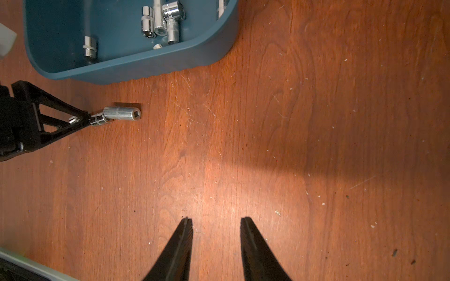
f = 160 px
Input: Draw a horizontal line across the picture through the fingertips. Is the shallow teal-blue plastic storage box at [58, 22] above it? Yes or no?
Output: yes
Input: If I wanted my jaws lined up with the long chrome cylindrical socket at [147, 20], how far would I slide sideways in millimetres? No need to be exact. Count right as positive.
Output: -91
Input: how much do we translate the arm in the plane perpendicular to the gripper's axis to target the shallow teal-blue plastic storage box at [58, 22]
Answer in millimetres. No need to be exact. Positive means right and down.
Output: -210, -123
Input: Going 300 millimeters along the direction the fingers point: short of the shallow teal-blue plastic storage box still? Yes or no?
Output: no
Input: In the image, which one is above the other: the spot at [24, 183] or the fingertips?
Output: the spot at [24, 183]
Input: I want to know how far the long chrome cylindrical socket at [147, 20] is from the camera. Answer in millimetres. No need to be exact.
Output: 194
